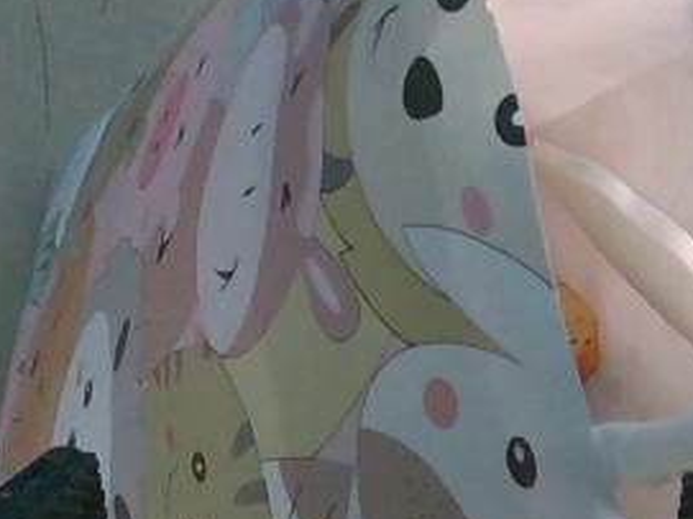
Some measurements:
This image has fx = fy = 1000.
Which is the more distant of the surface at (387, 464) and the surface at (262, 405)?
The surface at (262, 405).
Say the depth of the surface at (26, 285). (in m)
0.339 meters.
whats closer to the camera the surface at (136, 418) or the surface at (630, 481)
The surface at (630, 481).
